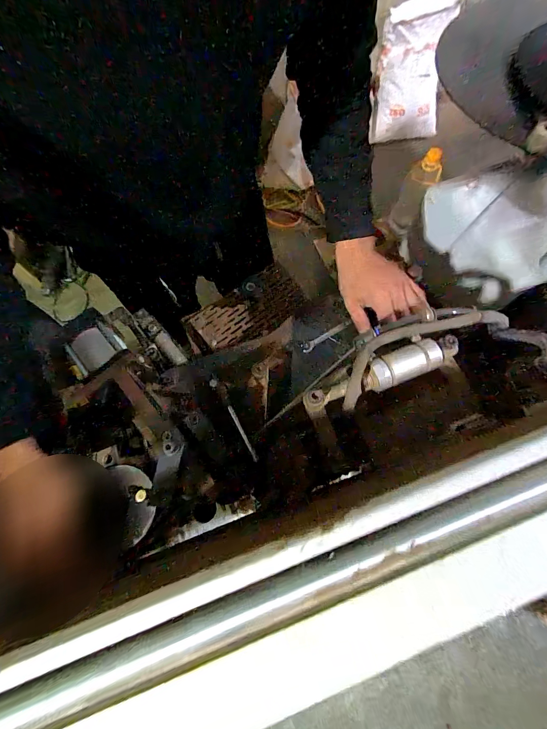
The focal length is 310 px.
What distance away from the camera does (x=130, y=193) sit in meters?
0.541

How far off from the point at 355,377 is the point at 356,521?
0.542 feet

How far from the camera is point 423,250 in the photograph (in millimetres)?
830

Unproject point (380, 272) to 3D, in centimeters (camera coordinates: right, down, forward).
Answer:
(15.4, -13.3, 44.5)

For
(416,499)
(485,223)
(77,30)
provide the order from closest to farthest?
1. (416,499)
2. (77,30)
3. (485,223)

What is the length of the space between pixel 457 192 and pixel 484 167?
0.219 ft

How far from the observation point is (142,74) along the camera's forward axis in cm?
45.9

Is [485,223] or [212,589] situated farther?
[485,223]

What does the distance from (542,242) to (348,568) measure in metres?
0.799

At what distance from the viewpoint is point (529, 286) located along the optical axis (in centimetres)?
61.5

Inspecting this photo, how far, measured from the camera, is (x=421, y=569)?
186 millimetres

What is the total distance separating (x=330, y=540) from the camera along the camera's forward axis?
0.620ft

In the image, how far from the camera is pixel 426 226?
824 mm

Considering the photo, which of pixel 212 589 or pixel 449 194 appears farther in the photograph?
pixel 449 194

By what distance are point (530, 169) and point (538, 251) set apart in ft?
0.606

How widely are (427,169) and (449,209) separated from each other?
11.2 cm

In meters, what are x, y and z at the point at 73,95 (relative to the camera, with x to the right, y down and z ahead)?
(-0.285, -0.384, 0.440)

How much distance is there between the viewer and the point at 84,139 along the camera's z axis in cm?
47.3

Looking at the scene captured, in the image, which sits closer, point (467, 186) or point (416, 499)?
point (416, 499)

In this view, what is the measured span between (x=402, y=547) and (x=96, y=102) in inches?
25.75

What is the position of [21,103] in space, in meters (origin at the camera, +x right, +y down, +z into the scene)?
(-0.337, -0.348, 0.412)

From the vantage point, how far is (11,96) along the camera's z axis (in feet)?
1.320

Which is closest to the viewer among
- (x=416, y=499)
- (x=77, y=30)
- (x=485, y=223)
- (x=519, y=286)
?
(x=416, y=499)
